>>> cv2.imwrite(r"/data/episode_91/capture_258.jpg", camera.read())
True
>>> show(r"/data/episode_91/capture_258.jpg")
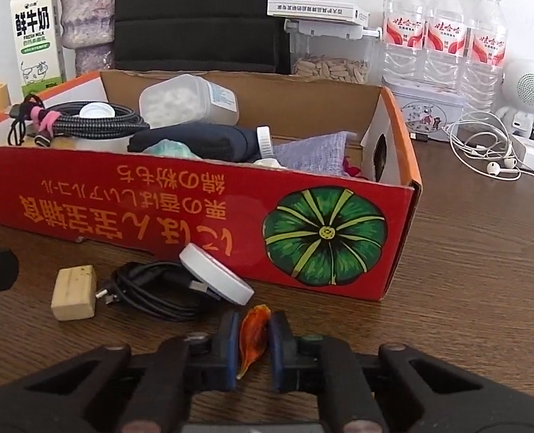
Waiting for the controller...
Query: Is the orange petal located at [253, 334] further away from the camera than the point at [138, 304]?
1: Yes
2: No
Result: 2
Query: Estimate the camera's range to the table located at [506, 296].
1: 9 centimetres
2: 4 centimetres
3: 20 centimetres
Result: 3
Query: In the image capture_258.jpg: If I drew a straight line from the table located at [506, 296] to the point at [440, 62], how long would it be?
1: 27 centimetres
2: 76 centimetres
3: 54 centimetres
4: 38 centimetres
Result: 4
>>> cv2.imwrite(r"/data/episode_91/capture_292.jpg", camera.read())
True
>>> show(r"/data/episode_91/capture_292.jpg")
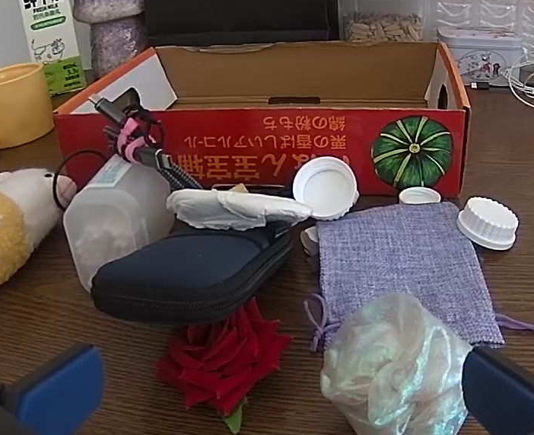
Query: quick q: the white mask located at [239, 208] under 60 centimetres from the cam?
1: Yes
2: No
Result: 1
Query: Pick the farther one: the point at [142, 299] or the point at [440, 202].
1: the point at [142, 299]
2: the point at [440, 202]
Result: 2
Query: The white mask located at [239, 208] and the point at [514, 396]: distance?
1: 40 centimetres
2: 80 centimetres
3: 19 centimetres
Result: 3
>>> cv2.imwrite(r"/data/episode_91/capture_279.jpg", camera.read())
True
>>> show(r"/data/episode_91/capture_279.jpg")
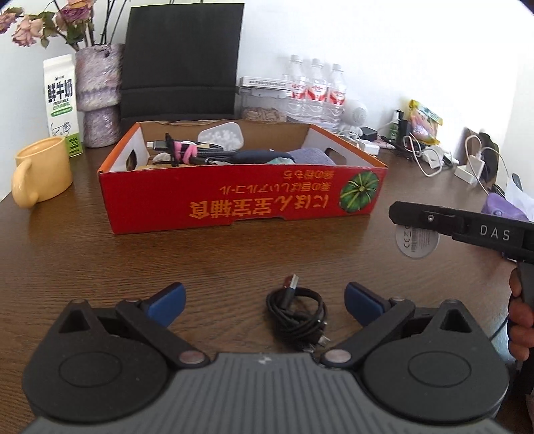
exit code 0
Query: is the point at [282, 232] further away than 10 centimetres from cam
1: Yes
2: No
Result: 1
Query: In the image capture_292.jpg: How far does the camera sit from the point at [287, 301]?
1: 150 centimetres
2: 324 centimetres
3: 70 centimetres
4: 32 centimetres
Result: 4
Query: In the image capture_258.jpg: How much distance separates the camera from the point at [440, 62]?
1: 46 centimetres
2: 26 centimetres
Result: 1
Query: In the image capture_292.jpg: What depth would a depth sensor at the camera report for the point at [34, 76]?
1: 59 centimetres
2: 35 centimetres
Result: 1
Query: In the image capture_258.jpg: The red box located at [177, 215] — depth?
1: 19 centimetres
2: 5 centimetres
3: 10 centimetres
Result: 1
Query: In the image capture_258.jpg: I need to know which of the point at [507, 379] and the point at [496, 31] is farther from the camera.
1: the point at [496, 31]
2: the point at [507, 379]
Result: 1
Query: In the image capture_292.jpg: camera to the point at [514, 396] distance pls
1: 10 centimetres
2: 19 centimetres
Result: 1
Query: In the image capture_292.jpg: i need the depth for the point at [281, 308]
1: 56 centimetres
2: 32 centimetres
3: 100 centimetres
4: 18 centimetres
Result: 2
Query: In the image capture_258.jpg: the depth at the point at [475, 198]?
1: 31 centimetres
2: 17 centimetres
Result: 1
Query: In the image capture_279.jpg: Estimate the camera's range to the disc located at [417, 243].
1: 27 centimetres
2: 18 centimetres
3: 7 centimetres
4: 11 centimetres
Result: 2
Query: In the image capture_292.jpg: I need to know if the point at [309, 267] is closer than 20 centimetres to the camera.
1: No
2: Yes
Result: 1
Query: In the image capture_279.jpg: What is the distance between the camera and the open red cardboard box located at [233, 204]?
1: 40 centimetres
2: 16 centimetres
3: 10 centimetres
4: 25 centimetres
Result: 4
